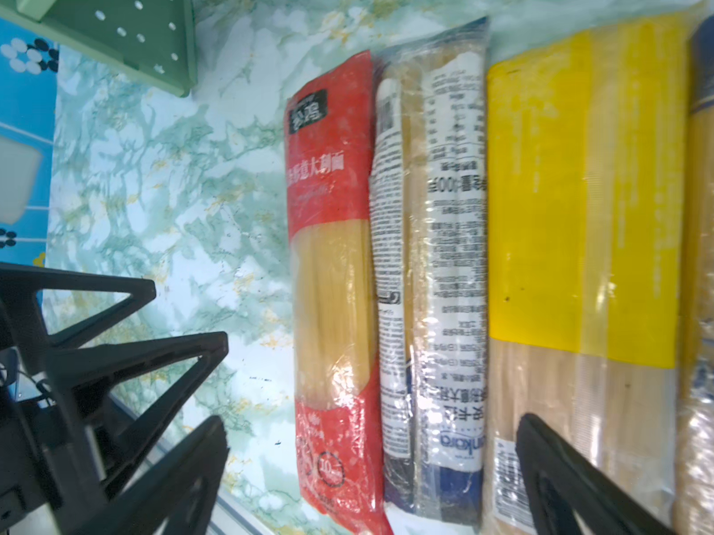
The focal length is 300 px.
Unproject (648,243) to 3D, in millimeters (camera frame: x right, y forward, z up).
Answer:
(116, 117, 9)

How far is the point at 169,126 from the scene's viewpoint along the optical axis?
32.1cm

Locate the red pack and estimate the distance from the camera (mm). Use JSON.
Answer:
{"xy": [330, 278], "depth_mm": 187}

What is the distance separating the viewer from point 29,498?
12.5cm

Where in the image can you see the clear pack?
[432,278]

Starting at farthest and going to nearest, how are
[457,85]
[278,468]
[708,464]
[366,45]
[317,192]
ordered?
[278,468] → [366,45] → [317,192] → [457,85] → [708,464]

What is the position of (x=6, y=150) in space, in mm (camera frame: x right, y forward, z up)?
(-562, 489, 176)

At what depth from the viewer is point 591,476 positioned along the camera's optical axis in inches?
2.59

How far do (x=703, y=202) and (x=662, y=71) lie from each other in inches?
2.07

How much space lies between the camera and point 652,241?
0.116 metres

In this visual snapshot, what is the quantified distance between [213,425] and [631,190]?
0.174 m

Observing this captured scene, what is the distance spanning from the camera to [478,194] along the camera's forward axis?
0.157 metres

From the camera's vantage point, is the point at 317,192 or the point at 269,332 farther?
the point at 269,332

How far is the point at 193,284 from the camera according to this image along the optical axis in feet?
1.005

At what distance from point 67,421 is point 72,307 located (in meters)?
0.437

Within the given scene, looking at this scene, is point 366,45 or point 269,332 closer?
point 366,45

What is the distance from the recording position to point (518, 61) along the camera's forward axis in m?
0.150

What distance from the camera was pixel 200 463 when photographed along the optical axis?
0.087m

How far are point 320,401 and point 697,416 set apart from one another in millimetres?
172
